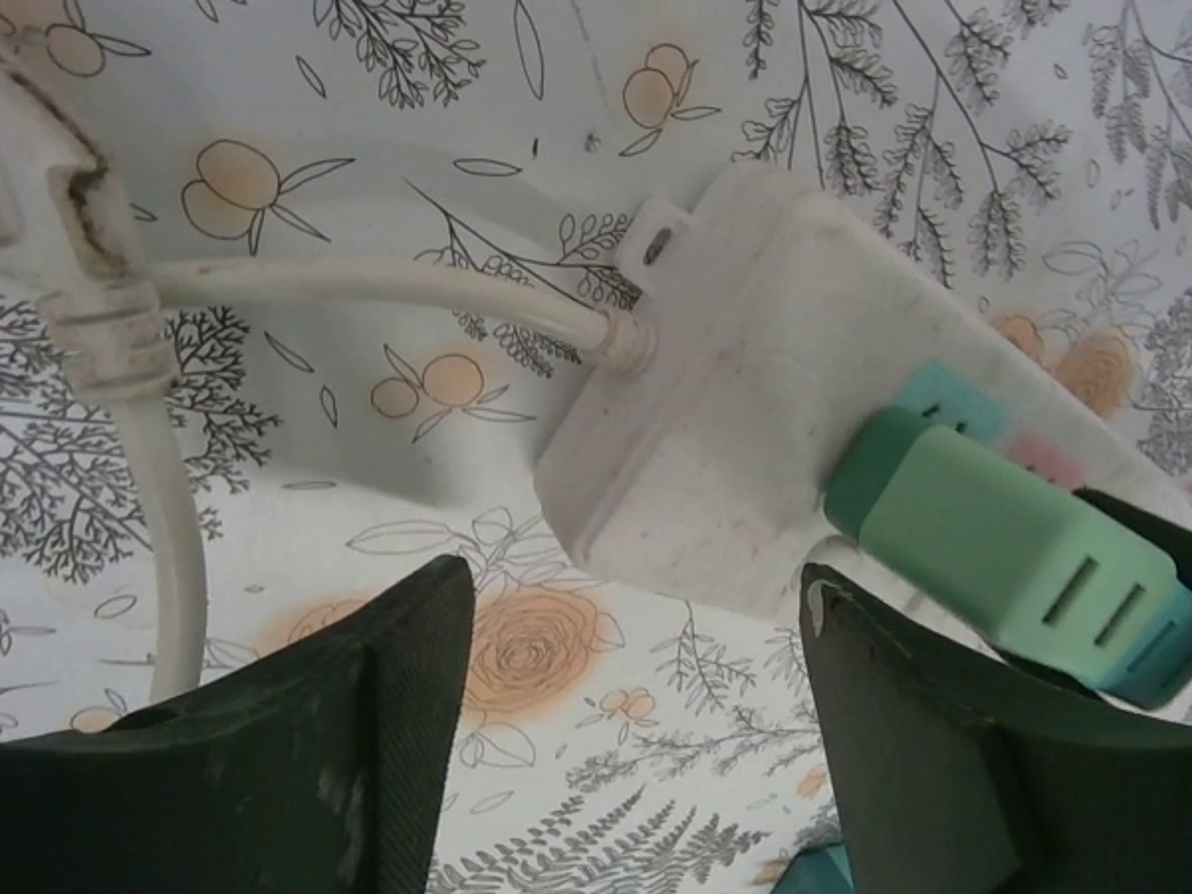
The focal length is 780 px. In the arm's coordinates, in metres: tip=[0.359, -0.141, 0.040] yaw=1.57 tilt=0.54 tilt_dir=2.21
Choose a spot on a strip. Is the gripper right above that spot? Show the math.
Strip: at (734, 397)
Going straight down, the gripper lands at: (633, 575)
Offset right in the picture ≈ 0.018 m
Offset up in the picture ≈ 0.036 m
Picture right, in the arm's axes = (cos(yaw), sin(yaw)) = (cos(1.57), sin(1.57)) = (0.001, 1.000)
Picture up, in the arm's axes = (-sin(yaw), cos(yaw)) = (-1.000, 0.001)
Move = offset right * picture right + offset up * picture up = 0.018 * (0.001, 1.000) + 0.036 * (-1.000, 0.001) = (-0.036, 0.018) m
Goal = tip + move = (0.359, -0.141) + (-0.036, 0.018) = (0.323, -0.123) m
Distance to move = sqrt((-0.036)^2 + 0.018^2) = 0.040 m
Lined up (within 0.02 m)? 0.040 >= 0.02, so no
